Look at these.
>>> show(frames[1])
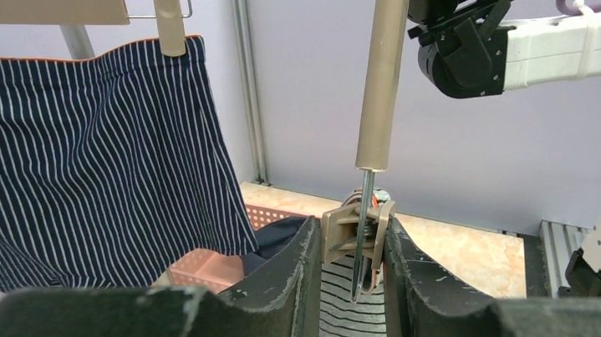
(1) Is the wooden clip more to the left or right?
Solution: left
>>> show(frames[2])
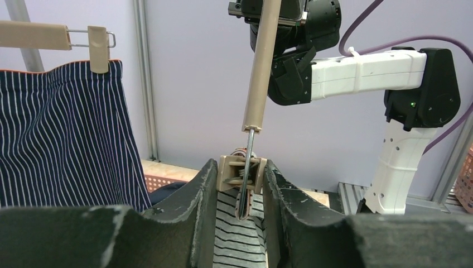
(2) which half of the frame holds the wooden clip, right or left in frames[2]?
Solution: left
